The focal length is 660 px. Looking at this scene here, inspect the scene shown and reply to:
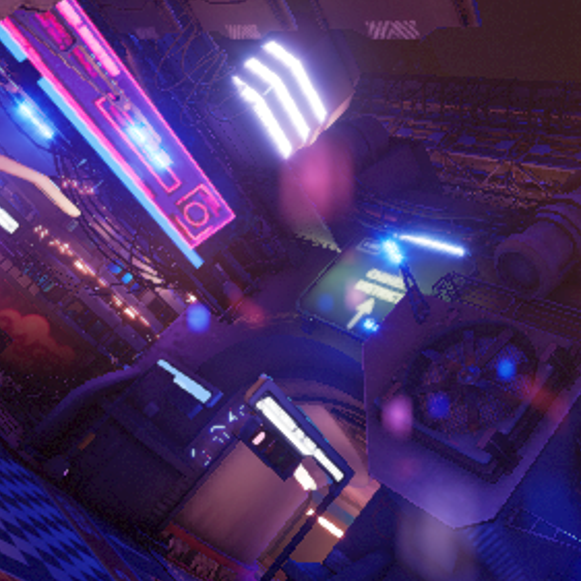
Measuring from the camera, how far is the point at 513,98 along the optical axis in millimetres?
60183

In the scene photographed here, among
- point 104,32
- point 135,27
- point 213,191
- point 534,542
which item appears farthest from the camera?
point 213,191

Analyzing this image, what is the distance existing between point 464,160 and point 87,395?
41042mm

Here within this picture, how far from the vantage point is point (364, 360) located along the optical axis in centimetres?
2111

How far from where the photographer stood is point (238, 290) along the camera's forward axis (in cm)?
3481

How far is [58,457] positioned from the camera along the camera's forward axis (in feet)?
100

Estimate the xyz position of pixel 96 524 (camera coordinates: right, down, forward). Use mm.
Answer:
(-8139, 10102, 28828)

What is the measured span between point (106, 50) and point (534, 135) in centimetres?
4058

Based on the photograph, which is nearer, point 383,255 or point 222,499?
point 383,255

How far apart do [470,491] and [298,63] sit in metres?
52.6

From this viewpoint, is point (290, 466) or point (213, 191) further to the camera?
point (213, 191)

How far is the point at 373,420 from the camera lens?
19.3 meters

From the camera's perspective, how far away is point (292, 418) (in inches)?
713

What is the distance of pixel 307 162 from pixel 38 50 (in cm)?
1477

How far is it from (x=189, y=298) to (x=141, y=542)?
29875mm

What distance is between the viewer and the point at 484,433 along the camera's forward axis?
15.9 meters

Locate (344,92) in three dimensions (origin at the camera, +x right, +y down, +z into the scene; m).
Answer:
(5.58, -18.75, 65.15)

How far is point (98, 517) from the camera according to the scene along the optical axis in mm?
30432

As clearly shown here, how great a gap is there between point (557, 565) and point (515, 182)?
42.0 metres

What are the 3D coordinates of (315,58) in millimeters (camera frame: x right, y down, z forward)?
(2696, -20750, 62357)

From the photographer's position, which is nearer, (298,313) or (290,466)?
(290,466)

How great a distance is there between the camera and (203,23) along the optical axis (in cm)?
1750

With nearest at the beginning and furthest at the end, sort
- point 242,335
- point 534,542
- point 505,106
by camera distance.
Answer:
1. point 534,542
2. point 242,335
3. point 505,106
